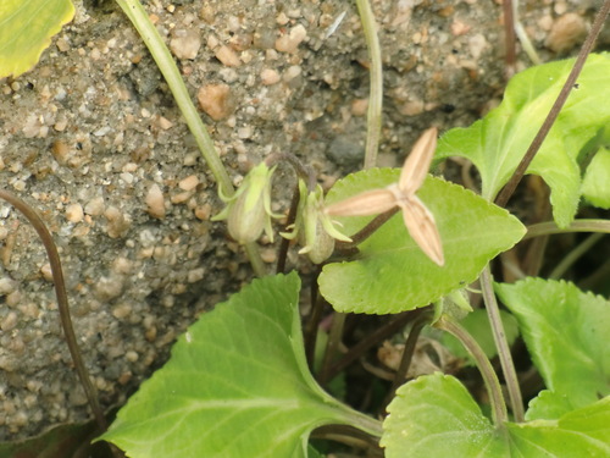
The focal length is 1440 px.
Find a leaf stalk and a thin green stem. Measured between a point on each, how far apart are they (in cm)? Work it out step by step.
Leaf stalk: at (481, 367), depth ≈ 18.0 cm
Thin green stem: at (502, 345), depth ≈ 18.5 cm
Offset across the image ≈ 0.4 cm
Depth offset = 18.5 - 18.0 = 0.5 cm
Straight-line distance = √(offset across the image² + depth offset²) = √(0.4² + 0.5²) = 0.6 cm
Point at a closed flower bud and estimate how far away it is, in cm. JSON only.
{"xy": [314, 226], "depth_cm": 16.8}
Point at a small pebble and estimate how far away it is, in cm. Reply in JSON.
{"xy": [566, 33], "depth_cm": 20.8}
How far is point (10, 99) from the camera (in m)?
0.176
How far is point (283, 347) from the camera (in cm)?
18.3
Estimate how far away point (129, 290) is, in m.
0.191
